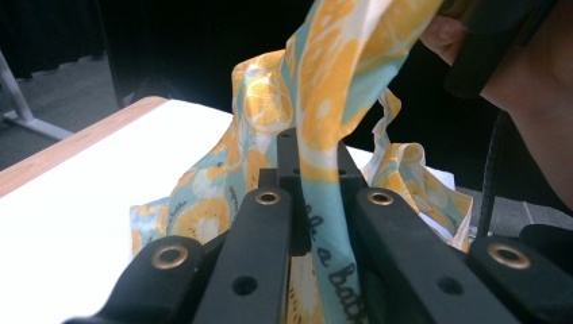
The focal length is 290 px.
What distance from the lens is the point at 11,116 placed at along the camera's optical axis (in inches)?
58.83

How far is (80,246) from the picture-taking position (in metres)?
0.295

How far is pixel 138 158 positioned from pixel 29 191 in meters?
0.124

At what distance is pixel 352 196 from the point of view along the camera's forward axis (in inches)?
3.33

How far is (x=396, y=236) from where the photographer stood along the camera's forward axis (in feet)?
0.209

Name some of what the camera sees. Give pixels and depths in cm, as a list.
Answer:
- yellow-and-teal orange-print cloth bag (338, 87): 7.4 cm

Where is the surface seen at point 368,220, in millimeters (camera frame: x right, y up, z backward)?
(20, -14, -71)

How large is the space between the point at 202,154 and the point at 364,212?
0.389 metres

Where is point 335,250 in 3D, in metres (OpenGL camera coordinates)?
(0.013, -0.023, -0.076)

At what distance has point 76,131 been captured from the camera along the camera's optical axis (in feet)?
4.937

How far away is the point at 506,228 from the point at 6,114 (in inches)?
100.17

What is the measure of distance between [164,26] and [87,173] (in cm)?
116.5

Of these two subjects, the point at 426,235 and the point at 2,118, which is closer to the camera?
the point at 426,235

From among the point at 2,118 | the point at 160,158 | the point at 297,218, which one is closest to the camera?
the point at 297,218

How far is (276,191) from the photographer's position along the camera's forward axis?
81 mm

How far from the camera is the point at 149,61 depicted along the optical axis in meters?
1.394

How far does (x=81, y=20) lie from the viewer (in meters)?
2.053
